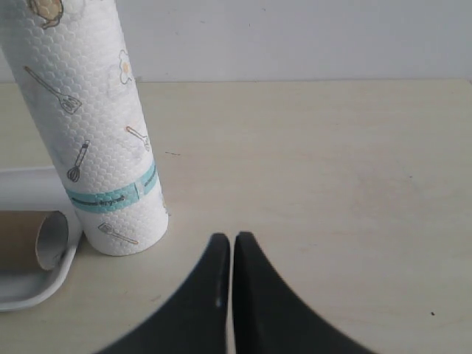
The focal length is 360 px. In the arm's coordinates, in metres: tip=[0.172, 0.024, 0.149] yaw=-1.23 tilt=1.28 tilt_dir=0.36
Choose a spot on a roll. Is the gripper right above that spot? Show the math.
Roll: at (96, 132)
Where the gripper would land: below the image
Gap right in the image ≈ -0.102 m
Gap up in the image ≈ 0.152 m
Image right, in the arm's axes = (cos(yaw), sin(yaw)) = (cos(-1.23), sin(-1.23)) = (0.334, -0.942)
Image up, in the arm's axes = (-sin(yaw), cos(yaw)) = (0.942, 0.334)
Move = gap right * image right + gap up * image up = -0.102 * (0.334, -0.942) + 0.152 * (0.942, 0.334) = (0.109, 0.147) m
New position = tip + move = (0.172, 0.024) + (0.109, 0.147) = (0.281, 0.171) m
Distance to move = sqrt(0.109^2 + 0.147^2) = 0.183 m
Lined up (within 0.02 m)? 0.183 >= 0.02, so no
